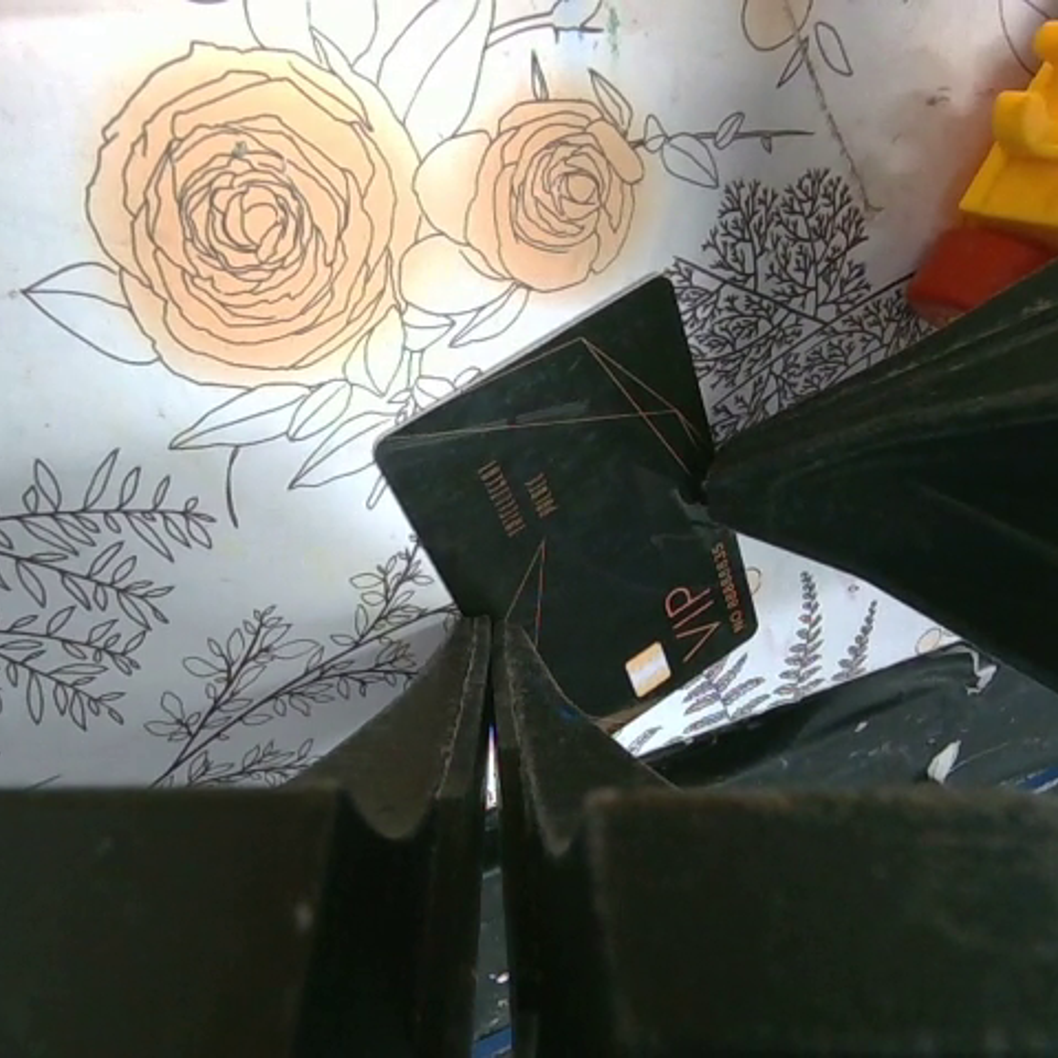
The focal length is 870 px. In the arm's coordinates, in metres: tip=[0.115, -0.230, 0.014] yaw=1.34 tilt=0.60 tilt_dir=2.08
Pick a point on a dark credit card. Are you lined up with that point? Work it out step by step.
Dark credit card: at (547, 486)
Spot straight below the gripper: (481, 633)
Gap right in the picture ~ 0.011 m
Gap up in the picture ~ 0.027 m
Picture right, in the arm's axes = (cos(yaw), sin(yaw)) = (cos(1.34), sin(1.34)) = (0.229, 0.973)
Picture up, in the arm's axes = (-sin(yaw), cos(yaw)) = (-0.973, 0.229)
Move = gap right * picture right + gap up * picture up = 0.011 * (0.229, 0.973) + 0.027 * (-0.973, 0.229) = (-0.024, 0.017) m
New position = tip + move = (0.115, -0.230) + (-0.024, 0.017) = (0.091, -0.213) m
Distance to move = sqrt((-0.024)**2 + 0.017**2) = 0.029 m
Lined up (within 0.02 m)? 0.029 >= 0.02, so no
